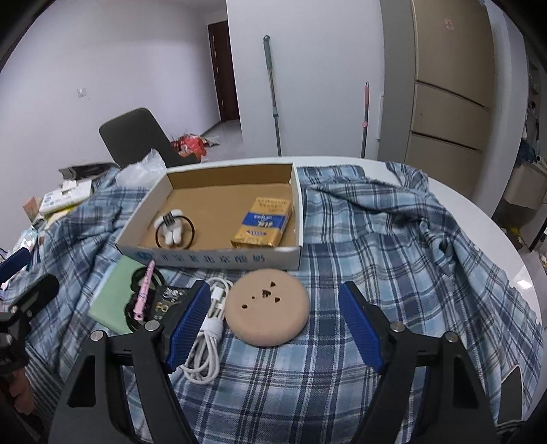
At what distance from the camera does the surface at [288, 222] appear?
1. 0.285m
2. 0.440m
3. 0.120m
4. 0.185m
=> 1
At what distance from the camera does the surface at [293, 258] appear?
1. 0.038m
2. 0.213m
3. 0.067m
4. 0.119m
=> 2
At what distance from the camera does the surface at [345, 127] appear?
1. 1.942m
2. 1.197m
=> 2
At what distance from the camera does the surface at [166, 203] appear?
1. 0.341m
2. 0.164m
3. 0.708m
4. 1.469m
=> 1
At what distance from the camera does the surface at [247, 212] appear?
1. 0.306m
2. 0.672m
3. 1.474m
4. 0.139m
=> 1
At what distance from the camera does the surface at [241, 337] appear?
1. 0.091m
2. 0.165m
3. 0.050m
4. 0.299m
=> 2
